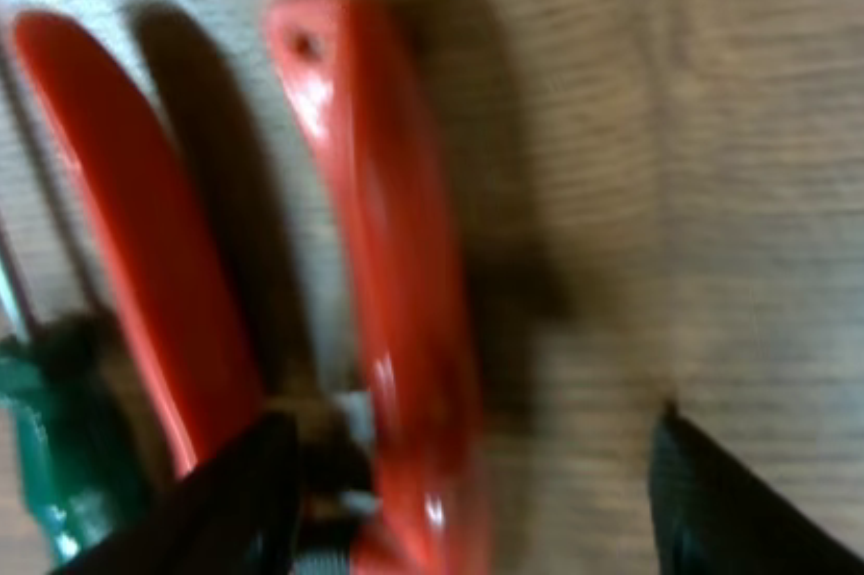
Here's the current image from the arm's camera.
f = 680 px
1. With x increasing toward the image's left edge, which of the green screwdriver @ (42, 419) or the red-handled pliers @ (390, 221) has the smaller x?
The red-handled pliers
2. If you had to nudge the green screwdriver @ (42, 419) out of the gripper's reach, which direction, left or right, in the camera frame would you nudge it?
Left
